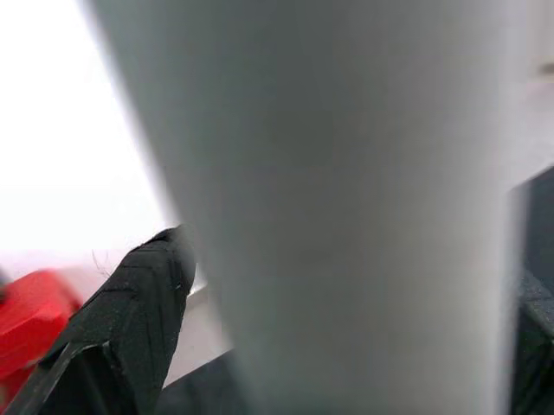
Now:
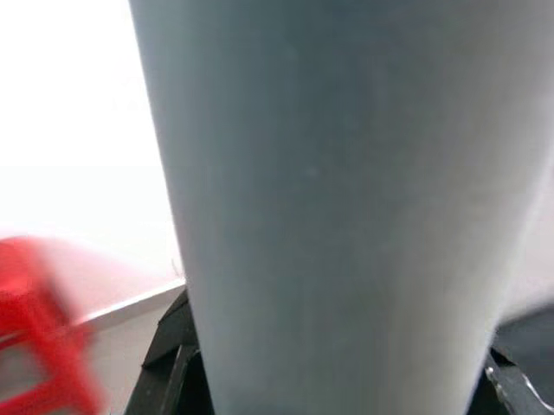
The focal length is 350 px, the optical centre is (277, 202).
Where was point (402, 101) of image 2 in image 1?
out of view
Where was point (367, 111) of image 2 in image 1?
out of view
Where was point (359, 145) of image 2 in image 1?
out of view
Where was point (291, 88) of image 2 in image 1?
out of view
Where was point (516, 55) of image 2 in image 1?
out of view
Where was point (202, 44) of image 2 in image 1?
out of view
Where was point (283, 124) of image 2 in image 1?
out of view
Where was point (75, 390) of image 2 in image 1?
hidden
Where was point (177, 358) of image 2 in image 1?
on the gripper
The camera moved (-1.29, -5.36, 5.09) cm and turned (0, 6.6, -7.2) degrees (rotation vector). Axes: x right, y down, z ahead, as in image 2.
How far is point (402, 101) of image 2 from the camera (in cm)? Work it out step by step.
In image 1: out of view, so can't triangulate
Estimated depth ≈ 4.0 cm
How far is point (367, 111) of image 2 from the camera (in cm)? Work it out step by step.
In image 1: out of view, so can't triangulate
Estimated depth ≈ 4.0 cm
